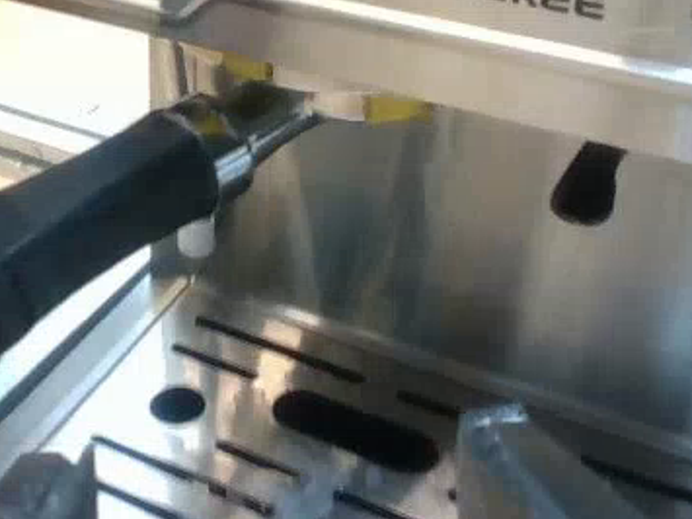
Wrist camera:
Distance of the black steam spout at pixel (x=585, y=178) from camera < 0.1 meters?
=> no
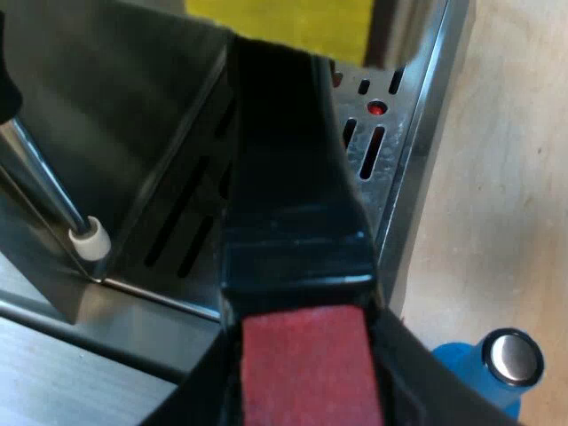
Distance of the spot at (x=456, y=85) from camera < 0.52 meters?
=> yes
